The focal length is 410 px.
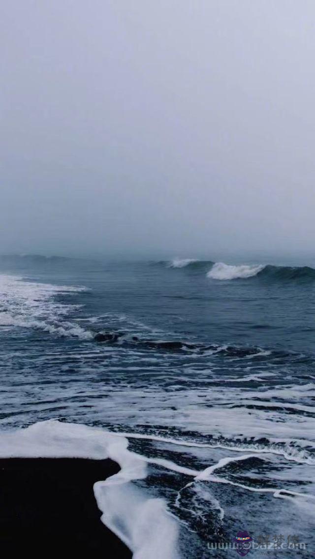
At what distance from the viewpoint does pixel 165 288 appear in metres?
22.2

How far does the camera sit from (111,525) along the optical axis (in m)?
2.83

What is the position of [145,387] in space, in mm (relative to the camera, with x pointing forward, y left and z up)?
(6117, 180, -1613)

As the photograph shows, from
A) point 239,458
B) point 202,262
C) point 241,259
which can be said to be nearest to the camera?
point 239,458

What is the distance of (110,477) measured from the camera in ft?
11.5

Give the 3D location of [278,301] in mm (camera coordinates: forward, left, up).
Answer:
(17234, -5094, -913)

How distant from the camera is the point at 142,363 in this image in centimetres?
747

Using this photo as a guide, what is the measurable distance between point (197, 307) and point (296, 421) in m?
10.1

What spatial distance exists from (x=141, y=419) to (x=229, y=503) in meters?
1.92

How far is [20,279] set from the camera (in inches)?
1139

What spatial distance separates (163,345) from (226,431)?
4.39m

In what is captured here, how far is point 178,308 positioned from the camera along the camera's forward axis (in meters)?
14.5

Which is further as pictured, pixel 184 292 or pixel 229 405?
pixel 184 292

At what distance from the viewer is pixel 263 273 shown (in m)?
29.5

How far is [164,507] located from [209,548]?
20.9 inches

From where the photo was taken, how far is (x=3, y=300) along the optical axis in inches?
639

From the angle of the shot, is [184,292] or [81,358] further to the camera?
[184,292]

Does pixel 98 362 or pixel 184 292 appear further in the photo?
pixel 184 292

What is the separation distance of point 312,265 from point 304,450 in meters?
36.2

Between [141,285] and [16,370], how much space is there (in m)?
16.5

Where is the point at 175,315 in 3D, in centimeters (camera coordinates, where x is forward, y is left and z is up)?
(1291, -58, -113)

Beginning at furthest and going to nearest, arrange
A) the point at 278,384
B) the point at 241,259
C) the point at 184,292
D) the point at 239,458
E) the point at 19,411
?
the point at 241,259 > the point at 184,292 > the point at 278,384 > the point at 19,411 > the point at 239,458

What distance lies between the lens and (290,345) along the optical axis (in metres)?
8.91
